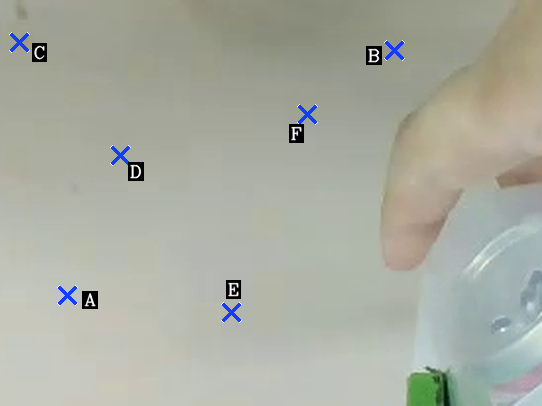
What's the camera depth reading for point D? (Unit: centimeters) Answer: approximately 34.2 centimeters
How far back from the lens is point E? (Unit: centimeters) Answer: approximately 39.3 centimeters
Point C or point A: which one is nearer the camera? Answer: point C
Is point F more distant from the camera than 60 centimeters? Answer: no
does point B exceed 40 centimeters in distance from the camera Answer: no
